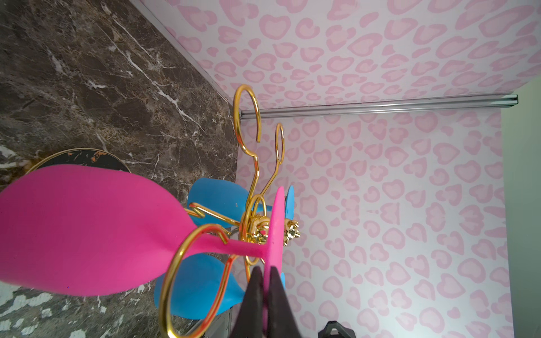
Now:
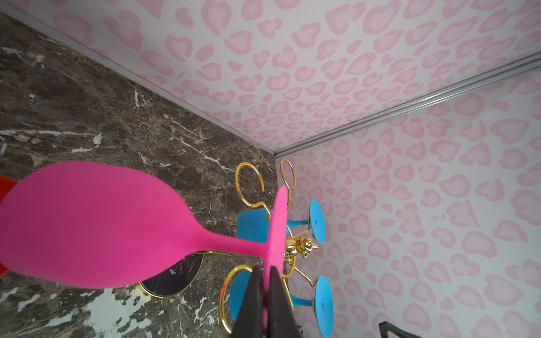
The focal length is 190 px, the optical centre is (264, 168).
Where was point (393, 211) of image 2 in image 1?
[339, 198]
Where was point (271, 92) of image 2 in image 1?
[261, 37]
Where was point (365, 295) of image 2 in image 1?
[297, 266]
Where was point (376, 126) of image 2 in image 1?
[348, 117]
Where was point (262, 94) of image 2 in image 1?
[250, 36]
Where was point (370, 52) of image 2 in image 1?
[379, 34]
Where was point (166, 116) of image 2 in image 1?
[106, 9]
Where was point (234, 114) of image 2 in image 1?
[207, 48]
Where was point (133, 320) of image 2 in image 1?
[21, 296]
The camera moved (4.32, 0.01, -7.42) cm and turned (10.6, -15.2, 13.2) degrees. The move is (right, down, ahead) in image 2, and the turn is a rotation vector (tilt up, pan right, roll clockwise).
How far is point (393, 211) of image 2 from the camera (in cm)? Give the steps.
Same point in image 1: (339, 198)
Lens distortion: small
Without the rotation = (339, 198) rotated by (-10.6, 15.2, -13.2) degrees = (422, 215)
Shift in x = 422 − 393 = 29 px
Pixels from centre = 422 − 264 = 158 px
Depth = (focal length × move right − pixels from centre × move ahead) / shift = (190 × 4.32 − 158 × (-7.42)) / 29 = (820.8 − (-1172.36)) / 29 = 1993.16 / 29 = 68.7 cm
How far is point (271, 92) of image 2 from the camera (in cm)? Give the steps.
Same point in image 1: (261, 37)
Lens distortion: small, but non-square pixels can throw off triangulation
Depth by eye ≈ 59.2 cm
